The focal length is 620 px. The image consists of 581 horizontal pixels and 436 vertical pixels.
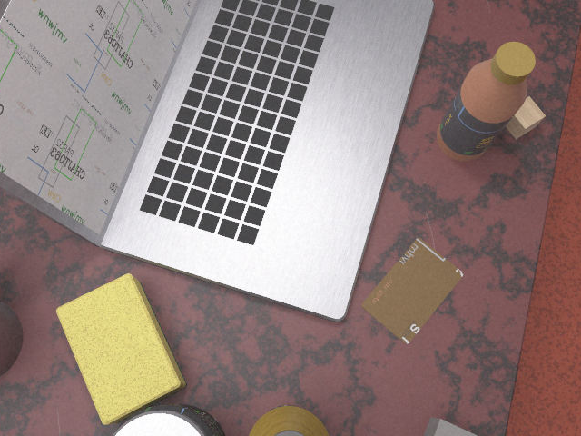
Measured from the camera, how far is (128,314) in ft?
1.719

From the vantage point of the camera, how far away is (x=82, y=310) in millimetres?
525

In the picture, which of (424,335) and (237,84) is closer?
(424,335)

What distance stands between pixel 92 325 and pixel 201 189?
156 millimetres

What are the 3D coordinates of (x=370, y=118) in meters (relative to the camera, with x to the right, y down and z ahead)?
(0.078, -0.097, 0.606)

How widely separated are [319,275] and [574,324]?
0.848m

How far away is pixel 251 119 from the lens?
0.603 m

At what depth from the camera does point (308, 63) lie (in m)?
0.621

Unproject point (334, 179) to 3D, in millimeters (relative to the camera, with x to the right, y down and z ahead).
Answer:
(42, -36, 588)

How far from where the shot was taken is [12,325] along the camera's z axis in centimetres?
53.7

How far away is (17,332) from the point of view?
545 mm

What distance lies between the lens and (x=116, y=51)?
0.526 m

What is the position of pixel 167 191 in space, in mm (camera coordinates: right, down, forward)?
(-115, -25, 583)

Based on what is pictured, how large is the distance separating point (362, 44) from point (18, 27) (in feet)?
1.094

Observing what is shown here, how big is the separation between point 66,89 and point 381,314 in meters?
0.326

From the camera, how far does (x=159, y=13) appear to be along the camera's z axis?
22.57 inches

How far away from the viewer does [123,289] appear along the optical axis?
0.530 meters

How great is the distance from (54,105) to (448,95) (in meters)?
0.374

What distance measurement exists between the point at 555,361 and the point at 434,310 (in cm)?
75.2
